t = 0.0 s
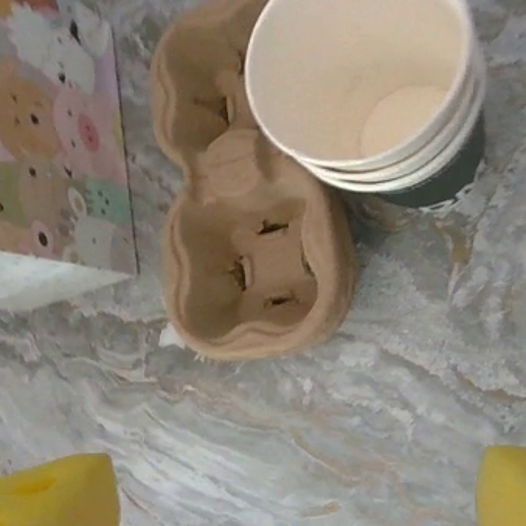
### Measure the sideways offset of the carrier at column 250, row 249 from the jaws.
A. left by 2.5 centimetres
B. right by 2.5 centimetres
A. left by 2.5 centimetres

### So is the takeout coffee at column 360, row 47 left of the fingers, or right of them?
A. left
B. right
B. right

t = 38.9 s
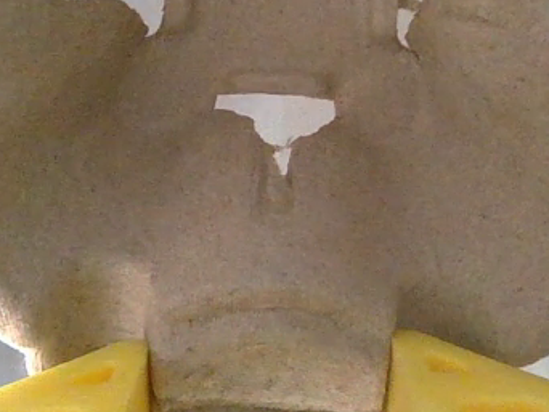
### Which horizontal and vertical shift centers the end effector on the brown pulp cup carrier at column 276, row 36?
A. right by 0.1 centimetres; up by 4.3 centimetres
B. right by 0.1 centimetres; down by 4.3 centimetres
A. right by 0.1 centimetres; up by 4.3 centimetres

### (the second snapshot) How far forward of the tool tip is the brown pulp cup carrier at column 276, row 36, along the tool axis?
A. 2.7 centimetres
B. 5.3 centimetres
A. 2.7 centimetres

